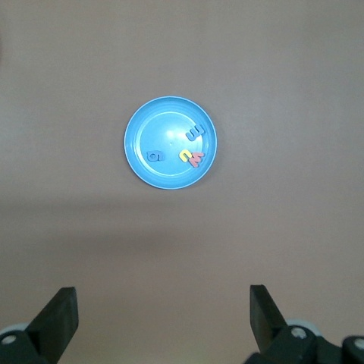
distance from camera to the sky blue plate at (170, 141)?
644 mm
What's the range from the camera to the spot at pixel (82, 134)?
648 mm
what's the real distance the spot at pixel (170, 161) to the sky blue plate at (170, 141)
45 mm
